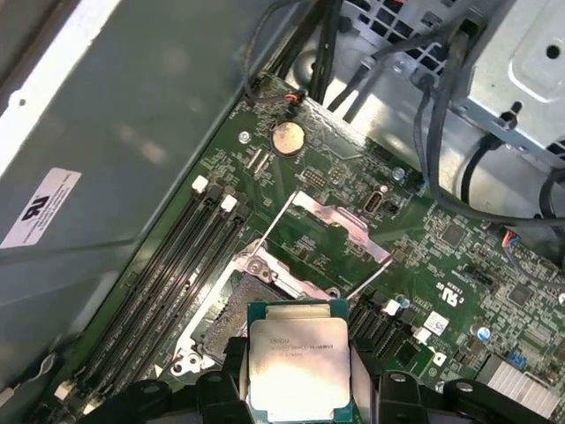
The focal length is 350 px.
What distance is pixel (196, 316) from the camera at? 221mm
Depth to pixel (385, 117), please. 239mm
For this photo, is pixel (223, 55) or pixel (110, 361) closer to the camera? pixel (223, 55)
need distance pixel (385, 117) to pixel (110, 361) 240mm
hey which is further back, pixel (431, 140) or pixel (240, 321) pixel (240, 321)
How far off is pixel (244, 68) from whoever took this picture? 191mm
